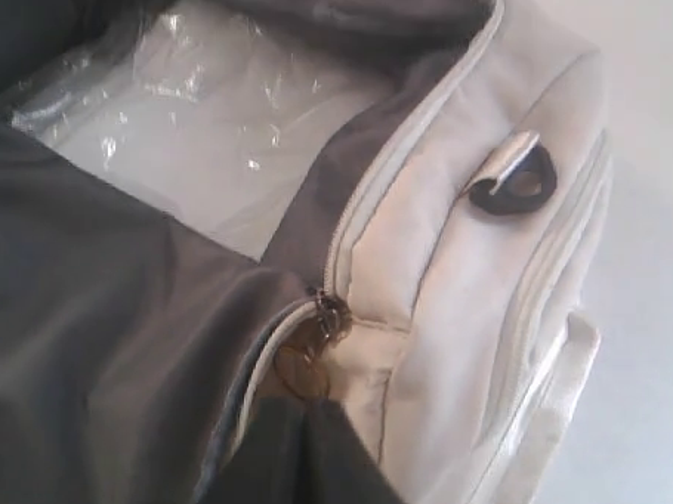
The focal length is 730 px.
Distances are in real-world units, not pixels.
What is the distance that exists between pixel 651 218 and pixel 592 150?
216 millimetres

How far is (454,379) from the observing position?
268 millimetres

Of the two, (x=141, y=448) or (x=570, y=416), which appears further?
(x=570, y=416)

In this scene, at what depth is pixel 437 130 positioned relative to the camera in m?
0.321

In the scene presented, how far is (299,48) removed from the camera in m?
0.498

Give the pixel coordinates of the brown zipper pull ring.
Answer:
[302, 364]

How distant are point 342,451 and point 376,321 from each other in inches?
7.02

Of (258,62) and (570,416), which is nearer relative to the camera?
(570,416)

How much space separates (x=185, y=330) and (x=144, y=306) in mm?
45

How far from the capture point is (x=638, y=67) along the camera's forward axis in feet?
2.012

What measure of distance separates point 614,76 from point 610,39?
4.3 cm

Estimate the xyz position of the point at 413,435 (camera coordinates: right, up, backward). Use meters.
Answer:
(0.028, -0.067, -0.267)

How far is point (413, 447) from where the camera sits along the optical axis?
268mm

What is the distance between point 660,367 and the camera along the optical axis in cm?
46.8

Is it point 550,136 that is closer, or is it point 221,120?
point 550,136

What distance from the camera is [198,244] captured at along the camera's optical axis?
38.2 centimetres

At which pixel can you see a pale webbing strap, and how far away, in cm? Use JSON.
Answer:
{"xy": [542, 408], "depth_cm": 41.8}

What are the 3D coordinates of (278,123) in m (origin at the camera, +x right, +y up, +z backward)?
(-0.039, 0.086, -0.487)

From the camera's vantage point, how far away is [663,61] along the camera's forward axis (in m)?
0.619
